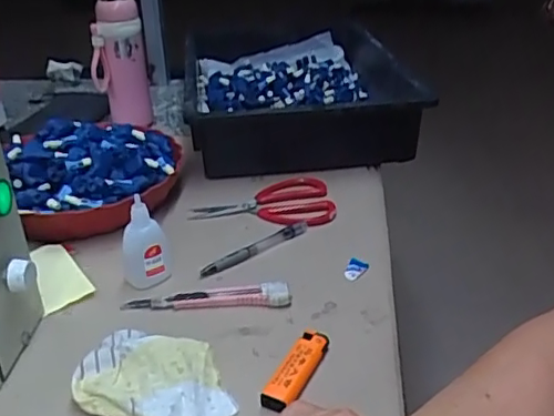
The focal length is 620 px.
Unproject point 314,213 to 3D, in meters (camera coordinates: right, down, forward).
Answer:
(0.041, 0.006, 0.695)

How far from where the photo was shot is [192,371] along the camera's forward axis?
0.469 metres

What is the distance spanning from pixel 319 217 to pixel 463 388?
0.353 meters

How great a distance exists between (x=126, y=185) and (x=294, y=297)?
0.773ft

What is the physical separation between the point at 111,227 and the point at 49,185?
0.269 ft

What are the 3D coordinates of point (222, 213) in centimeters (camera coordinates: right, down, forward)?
(-6.2, 0.6, 70.6)

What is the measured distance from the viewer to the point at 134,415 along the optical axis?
445 mm

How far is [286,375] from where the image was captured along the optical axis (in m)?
0.471

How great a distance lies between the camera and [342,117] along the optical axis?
733 millimetres

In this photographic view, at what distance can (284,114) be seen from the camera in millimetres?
727

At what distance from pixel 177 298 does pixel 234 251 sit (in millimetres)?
86

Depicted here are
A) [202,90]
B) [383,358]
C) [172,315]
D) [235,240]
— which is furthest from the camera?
[202,90]

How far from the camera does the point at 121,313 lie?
0.564 meters

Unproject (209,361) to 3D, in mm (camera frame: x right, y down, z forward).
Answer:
(-52, 119, 485)

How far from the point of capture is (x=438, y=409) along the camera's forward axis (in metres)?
0.333

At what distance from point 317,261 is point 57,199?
0.910 ft

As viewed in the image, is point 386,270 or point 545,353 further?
point 386,270

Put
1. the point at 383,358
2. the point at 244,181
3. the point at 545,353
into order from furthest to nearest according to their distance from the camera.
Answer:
1. the point at 244,181
2. the point at 383,358
3. the point at 545,353

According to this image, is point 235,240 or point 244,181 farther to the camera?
point 244,181

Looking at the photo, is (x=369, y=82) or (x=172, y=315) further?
(x=369, y=82)

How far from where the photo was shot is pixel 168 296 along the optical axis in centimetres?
56.5

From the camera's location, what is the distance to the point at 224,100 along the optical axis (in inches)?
35.16

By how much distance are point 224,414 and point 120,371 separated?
0.087m
